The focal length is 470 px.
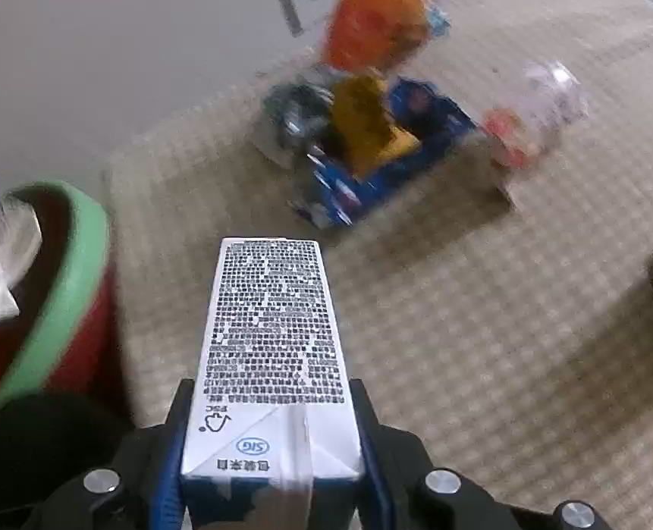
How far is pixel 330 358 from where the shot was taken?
0.113m

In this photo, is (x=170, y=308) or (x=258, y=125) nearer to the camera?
(x=170, y=308)

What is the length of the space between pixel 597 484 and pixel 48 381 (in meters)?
0.304

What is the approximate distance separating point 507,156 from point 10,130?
514mm

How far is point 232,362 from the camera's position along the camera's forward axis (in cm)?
10.9

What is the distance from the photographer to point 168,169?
34.4 centimetres

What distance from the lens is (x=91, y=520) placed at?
61mm

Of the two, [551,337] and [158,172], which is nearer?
[551,337]

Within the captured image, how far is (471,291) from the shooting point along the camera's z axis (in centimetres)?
23.6

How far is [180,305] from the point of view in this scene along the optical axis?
27.7cm

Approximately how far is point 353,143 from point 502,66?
0.485 ft

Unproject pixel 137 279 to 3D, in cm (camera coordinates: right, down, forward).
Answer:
(-12.6, 0.9, 29.6)

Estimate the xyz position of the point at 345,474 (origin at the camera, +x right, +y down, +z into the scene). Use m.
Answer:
(0.005, 0.041, 0.086)

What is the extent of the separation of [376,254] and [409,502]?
0.192 m

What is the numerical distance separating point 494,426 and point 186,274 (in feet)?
0.667

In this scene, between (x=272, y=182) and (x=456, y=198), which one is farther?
(x=272, y=182)

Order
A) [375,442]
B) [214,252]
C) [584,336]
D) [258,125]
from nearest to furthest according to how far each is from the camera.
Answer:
[375,442] → [584,336] → [214,252] → [258,125]

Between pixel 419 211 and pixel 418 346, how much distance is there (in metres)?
0.082

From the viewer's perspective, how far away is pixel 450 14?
356 mm

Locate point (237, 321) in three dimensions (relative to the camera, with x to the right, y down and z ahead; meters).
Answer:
(-0.023, 0.015, 0.120)

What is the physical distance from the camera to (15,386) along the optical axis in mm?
224

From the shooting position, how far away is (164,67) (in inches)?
21.33

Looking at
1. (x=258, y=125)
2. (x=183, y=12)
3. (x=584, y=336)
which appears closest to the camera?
(x=584, y=336)
